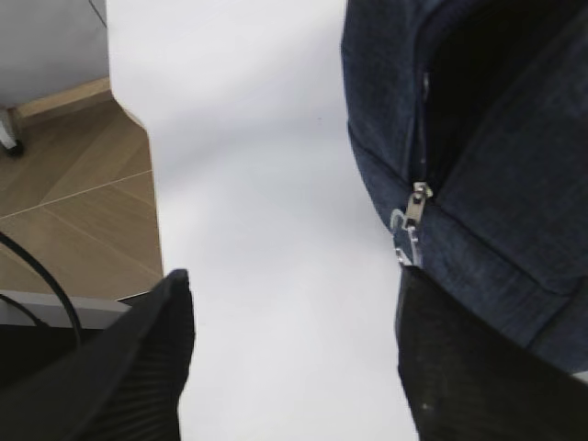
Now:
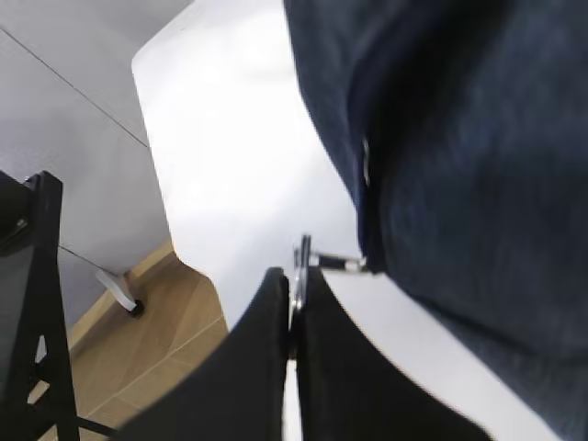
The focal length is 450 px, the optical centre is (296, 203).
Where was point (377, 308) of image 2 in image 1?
[301, 192]
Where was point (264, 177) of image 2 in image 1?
[226, 49]
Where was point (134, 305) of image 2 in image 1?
[14, 144]
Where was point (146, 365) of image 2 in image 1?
[13, 207]
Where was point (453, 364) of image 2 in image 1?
[350, 247]
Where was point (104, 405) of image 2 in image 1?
out of view
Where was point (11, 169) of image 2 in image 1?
out of view
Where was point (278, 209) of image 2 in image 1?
[233, 83]
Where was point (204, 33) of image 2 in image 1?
out of view
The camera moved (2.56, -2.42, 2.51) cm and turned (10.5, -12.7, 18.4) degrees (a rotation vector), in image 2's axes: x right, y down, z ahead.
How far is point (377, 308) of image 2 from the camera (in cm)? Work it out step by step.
Match in image 1: (301, 192)
Lens distortion: small
Without the rotation = (301, 192) rotated by (-10.5, 12.7, -18.4) degrees = (411, 257)
Shift in y = 257 - 308 = -51 px
Pixels from centre = 257 - 203 = 54 px
Depth = (focal length · move down - pixels from centre · move ahead) / shift = (450 · (-2.42) - 54 · 2.51) / (-51) = (-1089 - 135.54) / (-51) = -1224.54 / (-51) = 24.0 cm
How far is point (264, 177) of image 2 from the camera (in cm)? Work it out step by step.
Match in image 1: (226, 49)
Lens distortion: small
Without the rotation = (226, 49) rotated by (-10.5, 12.7, -18.4) degrees = (296, 150)
Shift in x = 296 - 264 = 32 px
Pixels from centre = 296 - 296 = 0 px
Depth = (focal length · move right - pixels from centre · move ahead) / shift = (450 · 2.56 - 0 · 2.51) / 32 = (1152 - 0) / 32 = 1152 / 32 = 36.0 cm
